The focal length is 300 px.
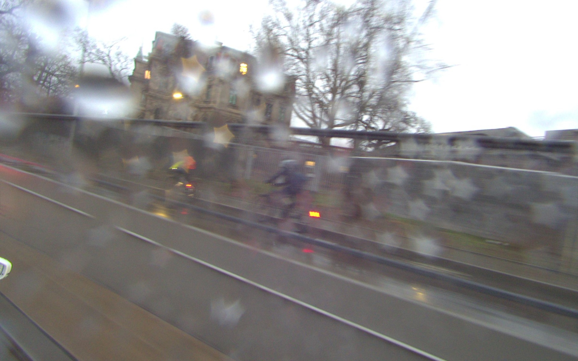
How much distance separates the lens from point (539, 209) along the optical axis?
8182 mm

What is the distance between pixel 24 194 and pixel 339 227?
6.94m

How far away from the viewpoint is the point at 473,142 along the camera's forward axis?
33736 mm

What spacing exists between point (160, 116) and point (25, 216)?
32.1 metres

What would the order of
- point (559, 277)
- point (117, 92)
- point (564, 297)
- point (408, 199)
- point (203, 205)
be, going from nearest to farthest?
1. point (203, 205)
2. point (564, 297)
3. point (559, 277)
4. point (408, 199)
5. point (117, 92)

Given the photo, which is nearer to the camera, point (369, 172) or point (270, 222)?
point (270, 222)

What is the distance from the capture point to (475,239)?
27.9 feet

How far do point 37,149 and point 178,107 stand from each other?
128ft

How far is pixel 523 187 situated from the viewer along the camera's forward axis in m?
8.39

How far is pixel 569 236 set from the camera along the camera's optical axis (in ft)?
24.3

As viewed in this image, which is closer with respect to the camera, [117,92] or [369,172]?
[369,172]

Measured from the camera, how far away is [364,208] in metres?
9.71

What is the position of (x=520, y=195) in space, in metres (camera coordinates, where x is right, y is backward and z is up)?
(6.48, -8.37, -0.20)

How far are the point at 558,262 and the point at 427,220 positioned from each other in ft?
11.0

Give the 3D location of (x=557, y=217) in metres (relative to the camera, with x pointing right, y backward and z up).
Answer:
(7.22, -8.01, -0.76)

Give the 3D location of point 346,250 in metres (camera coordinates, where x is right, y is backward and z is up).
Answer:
(1.79, -9.57, -1.92)

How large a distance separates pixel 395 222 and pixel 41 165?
8941 mm

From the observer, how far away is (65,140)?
4744mm

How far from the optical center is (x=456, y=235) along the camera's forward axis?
28.9 feet

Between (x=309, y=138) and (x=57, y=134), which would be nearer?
(x=57, y=134)

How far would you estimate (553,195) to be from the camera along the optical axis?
318 inches

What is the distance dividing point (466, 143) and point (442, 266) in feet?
110

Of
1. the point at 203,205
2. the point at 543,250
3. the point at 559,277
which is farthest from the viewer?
the point at 543,250
